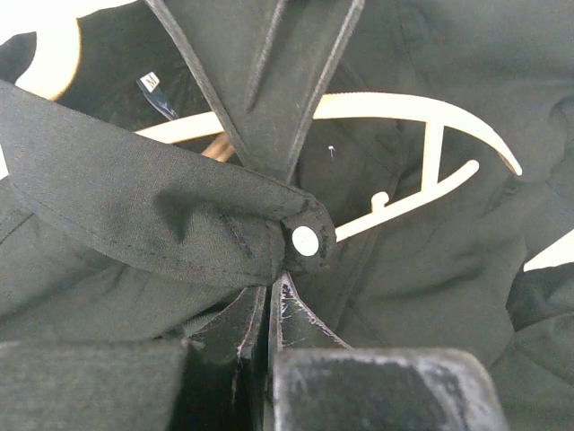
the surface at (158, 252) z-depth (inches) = 5
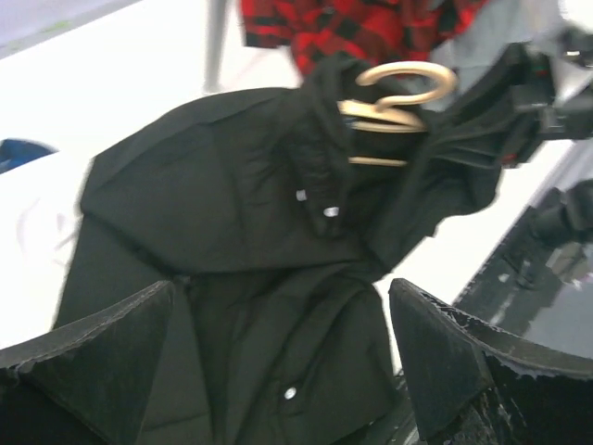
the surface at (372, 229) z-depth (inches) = 18
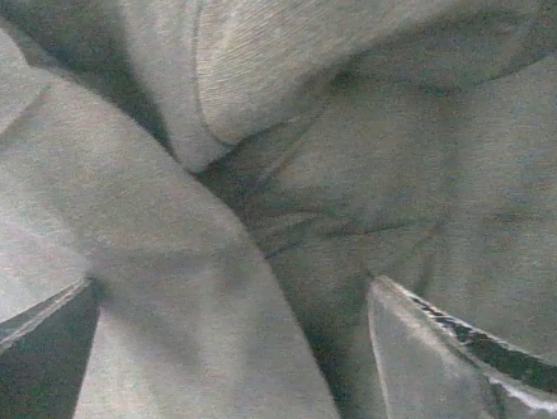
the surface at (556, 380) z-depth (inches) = 3
